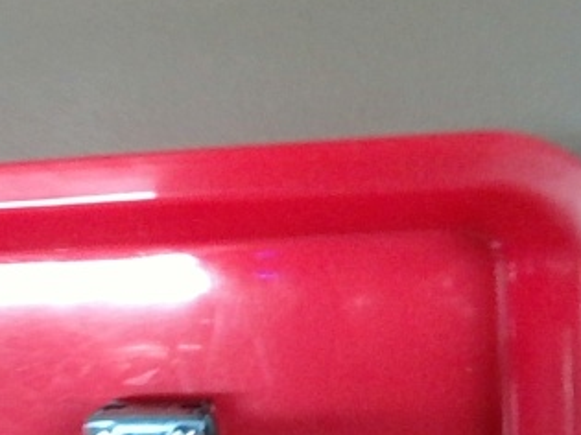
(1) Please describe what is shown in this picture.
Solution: The picture is a slightly blurred close-up of the corner of a glossy red tray on a grey surface, with part of a dark, shiny object visible at the bottom edge.
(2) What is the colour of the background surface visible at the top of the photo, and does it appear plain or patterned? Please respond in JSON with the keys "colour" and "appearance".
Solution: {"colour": "grey", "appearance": "plain"}
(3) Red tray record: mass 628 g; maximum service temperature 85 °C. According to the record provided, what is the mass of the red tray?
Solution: The mass of the red tray is 628 g.
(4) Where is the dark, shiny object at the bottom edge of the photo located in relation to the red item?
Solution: The dark, shiny object is on the red tray.
(5) What's the distance to the tray at (362,327) from the camera position? Use millimetres.
Solution: 213 millimeters
(6) Which object lies further away from the lens, the spot at (146,423) or the spot at (74,246)?
Solution: the spot at (74,246)
